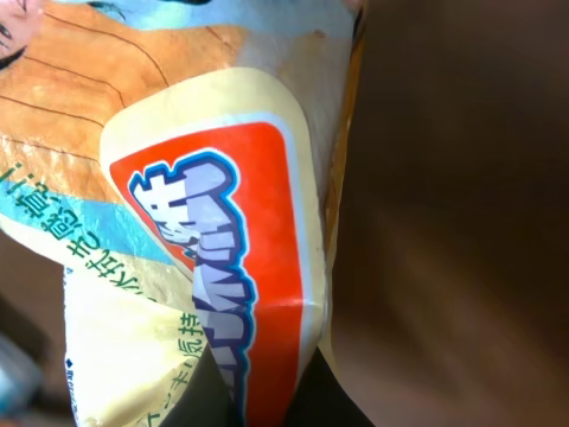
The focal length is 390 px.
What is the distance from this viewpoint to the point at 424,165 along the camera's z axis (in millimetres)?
219

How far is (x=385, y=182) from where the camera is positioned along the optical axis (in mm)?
219

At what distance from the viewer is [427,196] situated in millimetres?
216

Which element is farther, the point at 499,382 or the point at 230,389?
the point at 499,382

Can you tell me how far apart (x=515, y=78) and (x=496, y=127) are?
3.2 cm

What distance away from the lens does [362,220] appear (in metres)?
0.22

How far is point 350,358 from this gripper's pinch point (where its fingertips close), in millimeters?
125

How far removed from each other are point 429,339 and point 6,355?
0.23 metres

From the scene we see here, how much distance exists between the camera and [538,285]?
8.00 inches

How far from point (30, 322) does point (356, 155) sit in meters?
0.22

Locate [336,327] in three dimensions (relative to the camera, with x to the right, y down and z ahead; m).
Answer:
(0.027, 0.061, 0.208)

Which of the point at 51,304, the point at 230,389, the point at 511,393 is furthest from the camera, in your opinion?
the point at 51,304

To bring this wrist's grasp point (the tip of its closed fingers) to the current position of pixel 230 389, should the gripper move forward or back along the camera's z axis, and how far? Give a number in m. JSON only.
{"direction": "back", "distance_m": 0.027}

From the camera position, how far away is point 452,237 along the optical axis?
0.21 meters

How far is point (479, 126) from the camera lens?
0.722 feet

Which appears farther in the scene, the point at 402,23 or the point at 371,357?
the point at 402,23

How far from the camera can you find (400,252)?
21.2cm

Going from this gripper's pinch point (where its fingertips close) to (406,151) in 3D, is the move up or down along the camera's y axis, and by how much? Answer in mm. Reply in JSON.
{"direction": "up", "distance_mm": 69}

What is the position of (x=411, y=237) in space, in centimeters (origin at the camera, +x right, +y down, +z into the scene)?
(6.8, 1.3, 21.3)

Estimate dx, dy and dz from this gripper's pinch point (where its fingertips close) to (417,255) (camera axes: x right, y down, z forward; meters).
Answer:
(0.079, -0.012, 0.117)

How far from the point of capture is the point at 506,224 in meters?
0.21

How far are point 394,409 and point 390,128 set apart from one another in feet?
0.49

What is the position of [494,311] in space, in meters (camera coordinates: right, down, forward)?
(0.105, 0.049, 0.202)

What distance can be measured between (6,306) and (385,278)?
23.3 cm

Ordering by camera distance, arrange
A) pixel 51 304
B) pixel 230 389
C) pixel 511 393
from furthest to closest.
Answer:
1. pixel 51 304
2. pixel 511 393
3. pixel 230 389

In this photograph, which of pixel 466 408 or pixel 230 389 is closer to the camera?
pixel 230 389

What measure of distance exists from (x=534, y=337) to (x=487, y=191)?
0.247ft
